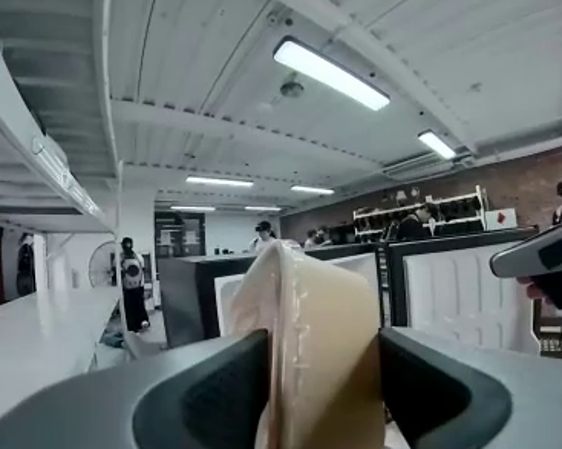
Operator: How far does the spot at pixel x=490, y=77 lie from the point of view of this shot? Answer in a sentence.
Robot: In camera coordinates, the spot at pixel x=490, y=77 has a depth of 1.64 meters.
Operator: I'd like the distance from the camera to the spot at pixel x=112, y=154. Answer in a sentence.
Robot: In this image, the depth of the spot at pixel x=112, y=154 is roughly 1.22 meters.
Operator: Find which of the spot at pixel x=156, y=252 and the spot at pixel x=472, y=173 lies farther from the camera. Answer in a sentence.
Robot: In terms of distance to the camera, between the spot at pixel x=156, y=252 and the spot at pixel x=472, y=173 the larger belongs to the spot at pixel x=156, y=252.
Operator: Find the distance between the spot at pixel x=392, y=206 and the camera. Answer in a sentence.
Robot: The spot at pixel x=392, y=206 lies at roughly 4.40 meters from the camera.
